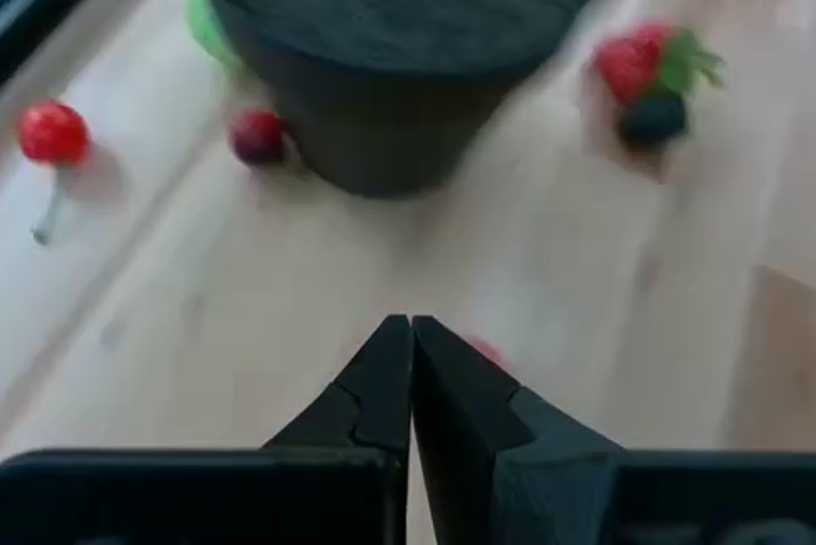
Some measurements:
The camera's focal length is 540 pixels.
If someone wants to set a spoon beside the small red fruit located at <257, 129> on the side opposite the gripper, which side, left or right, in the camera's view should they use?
left

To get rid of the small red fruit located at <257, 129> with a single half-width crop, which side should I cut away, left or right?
left

